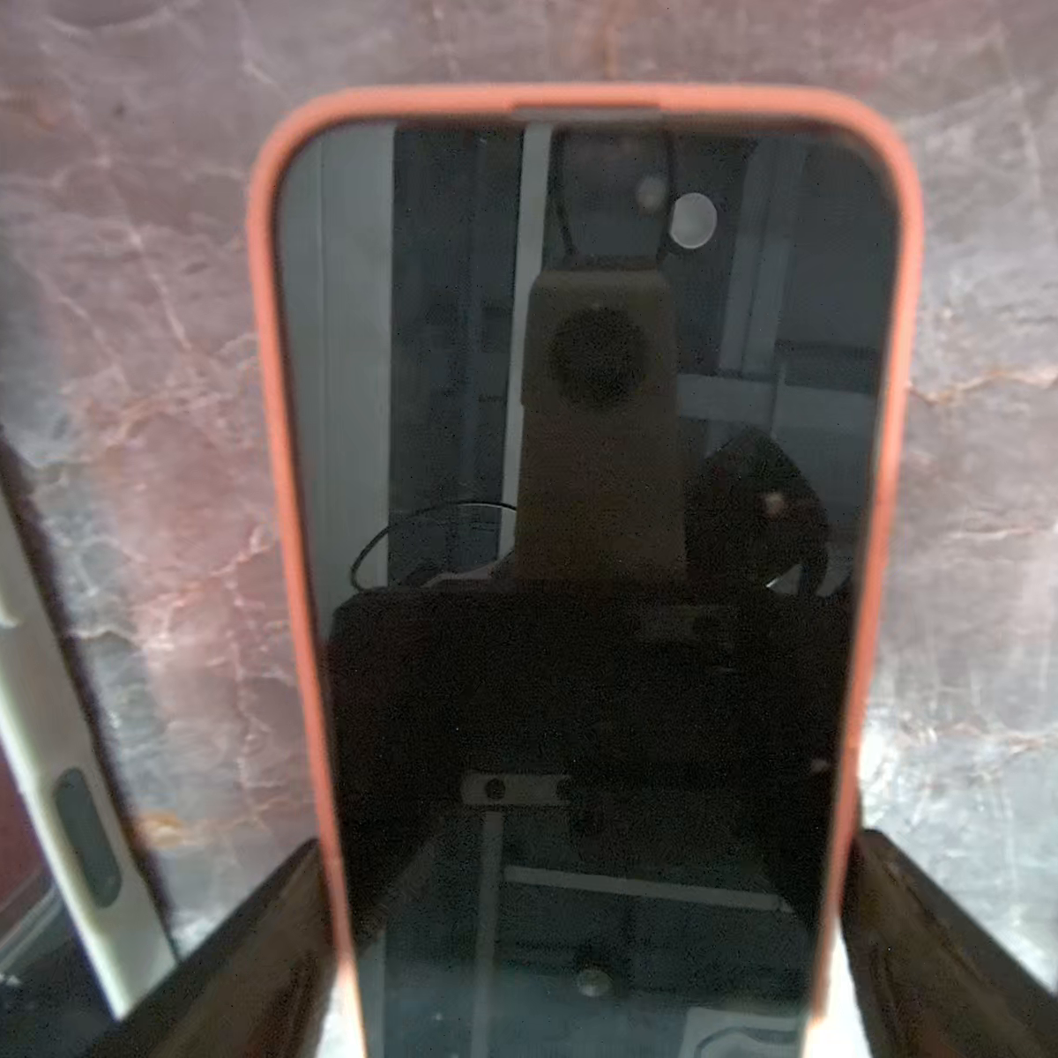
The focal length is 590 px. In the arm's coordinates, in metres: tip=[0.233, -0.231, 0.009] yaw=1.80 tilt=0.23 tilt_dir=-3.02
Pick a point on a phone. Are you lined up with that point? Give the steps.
Phone: at (561, 431)
Where the gripper would land: (593, 860)
Gap right in the picture ≈ -0.004 m
Gap up in the picture ≈ 0.065 m
Picture right, in the arm's axes = (cos(yaw), sin(yaw)) = (cos(1.80), sin(1.80)) = (-0.227, 0.974)
Picture up, in the arm's axes = (-sin(yaw), cos(yaw)) = (-0.974, -0.227)
Move = gap right * picture right + gap up * picture up = -0.004 * (-0.227, 0.974) + 0.065 * (-0.974, -0.227) = (-0.062, -0.019) m
New position = tip + move = (0.233, -0.231) + (-0.062, -0.019) = (0.171, -0.250) m
Distance to move = sqrt((-0.062)^2 + (-0.019)^2) = 0.065 m
Lined up (within 0.02 m)? 0.065 >= 0.02, so no
